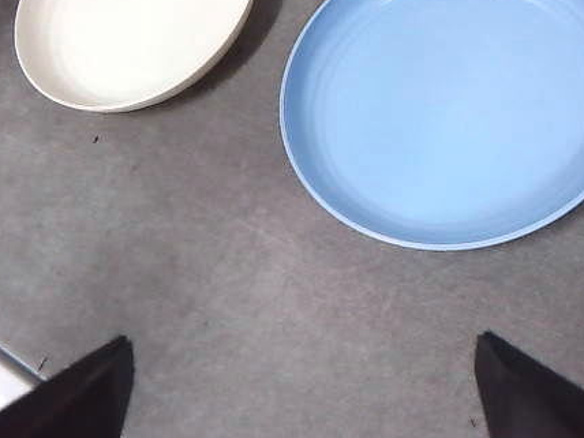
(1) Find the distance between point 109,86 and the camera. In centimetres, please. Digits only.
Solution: 45.1
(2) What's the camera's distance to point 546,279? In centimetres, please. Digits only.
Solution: 32.1
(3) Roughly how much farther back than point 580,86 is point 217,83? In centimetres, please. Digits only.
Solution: 8.8
